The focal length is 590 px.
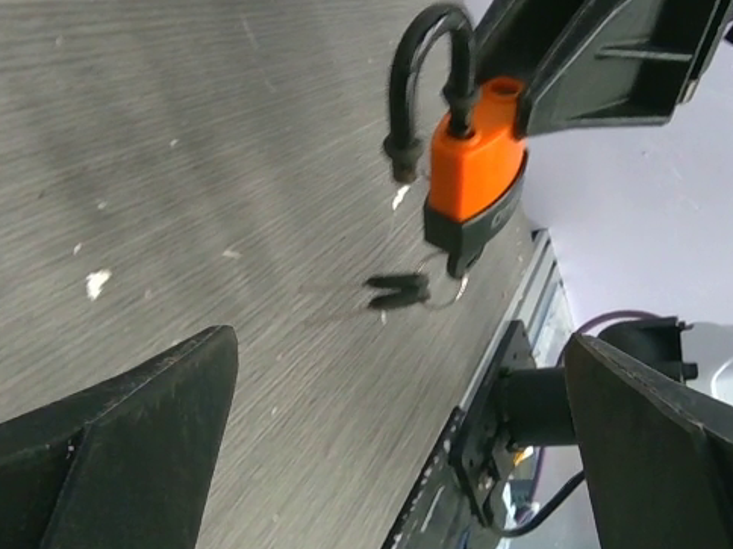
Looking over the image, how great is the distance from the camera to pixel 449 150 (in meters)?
0.163

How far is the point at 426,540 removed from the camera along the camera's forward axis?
354mm

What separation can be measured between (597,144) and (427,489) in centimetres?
46.5

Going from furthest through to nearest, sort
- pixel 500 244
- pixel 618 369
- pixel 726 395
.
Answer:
pixel 500 244 > pixel 726 395 > pixel 618 369

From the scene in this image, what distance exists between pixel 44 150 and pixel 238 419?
0.398 feet

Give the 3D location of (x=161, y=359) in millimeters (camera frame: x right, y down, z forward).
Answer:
(-40, 17, 119)

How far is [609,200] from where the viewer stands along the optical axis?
68.1cm

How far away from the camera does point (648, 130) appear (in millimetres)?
630

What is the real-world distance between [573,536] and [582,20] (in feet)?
1.892

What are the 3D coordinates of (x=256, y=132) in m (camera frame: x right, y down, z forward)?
(-0.051, -0.067, 0.284)

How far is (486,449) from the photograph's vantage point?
1.416ft

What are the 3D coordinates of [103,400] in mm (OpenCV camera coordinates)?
(-42, 20, 98)

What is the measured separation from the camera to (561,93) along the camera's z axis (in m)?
0.171

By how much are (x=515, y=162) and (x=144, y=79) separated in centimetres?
14.6

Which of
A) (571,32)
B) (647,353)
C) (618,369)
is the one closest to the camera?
(618,369)

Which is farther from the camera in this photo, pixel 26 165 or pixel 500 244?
pixel 500 244

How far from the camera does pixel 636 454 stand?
9.9 centimetres

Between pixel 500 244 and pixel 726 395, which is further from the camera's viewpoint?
pixel 500 244

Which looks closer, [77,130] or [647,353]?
[77,130]

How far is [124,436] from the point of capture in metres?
0.092

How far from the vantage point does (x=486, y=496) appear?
41.9cm

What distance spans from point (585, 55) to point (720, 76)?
1.723ft

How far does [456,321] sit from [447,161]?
0.292 meters
